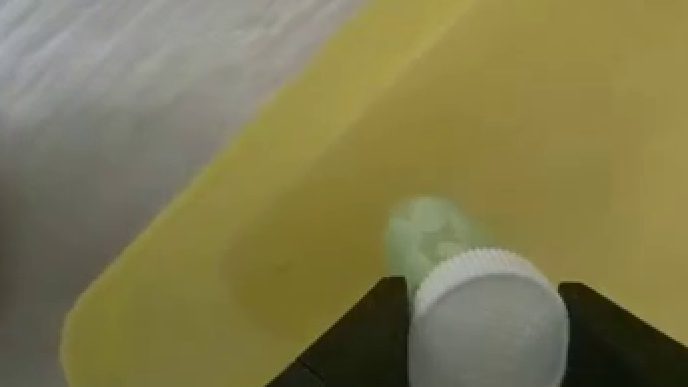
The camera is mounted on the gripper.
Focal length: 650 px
Q1. Estimate depth: the surface at (6,62).
[A] 7.6 inches
[B] 4.4 inches
A1. A

Q2. Of the surface at (22,58) and the white-capped medicine bottle near (483,338), which one is farther from the camera?
[A] the surface at (22,58)
[B] the white-capped medicine bottle near (483,338)
A2. A

Q3. Say the depth of the surface at (605,320).
[A] 7.2 inches
[B] 3.3 inches
[C] 15.7 inches
A3. B

Q4. how far away is the surface at (677,76) from the camera in this shot
[A] 4.0 inches
[B] 20.4 inches
[C] 6.8 inches
[D] 11.8 inches
A4. C

Q5. How far from the camera would you say the surface at (88,258) is?
[A] 7.8 inches
[B] 4.4 inches
A5. A

Q6. Camera-to-surface at (627,58) range?
[A] 6.9 inches
[B] 3.6 inches
[C] 13.1 inches
A6. A

